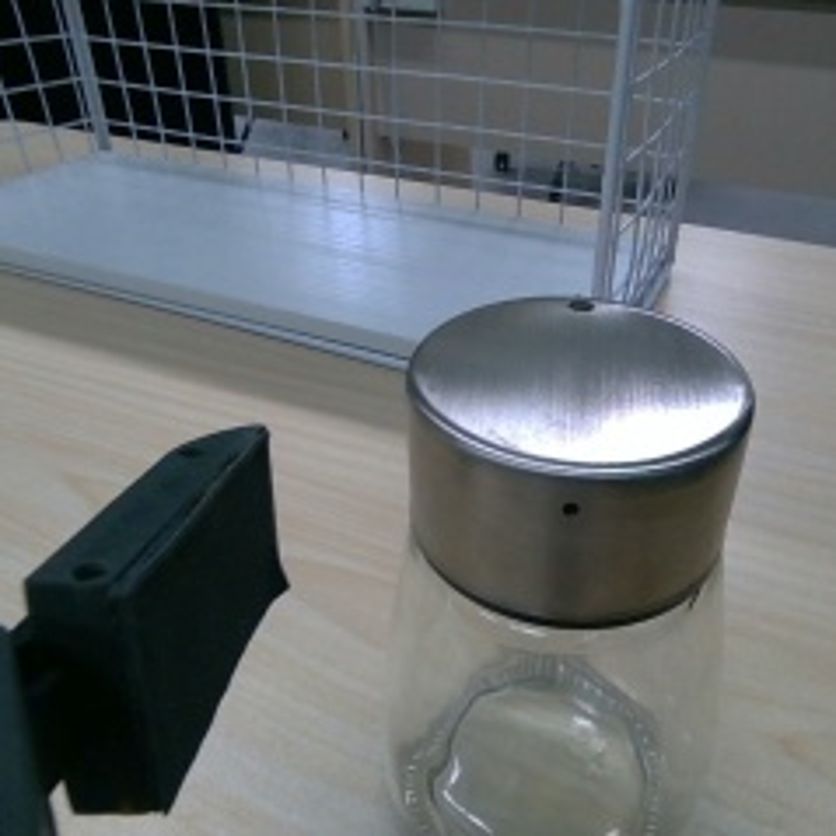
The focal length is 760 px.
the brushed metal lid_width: 4.7 cm
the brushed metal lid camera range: 10.9 cm
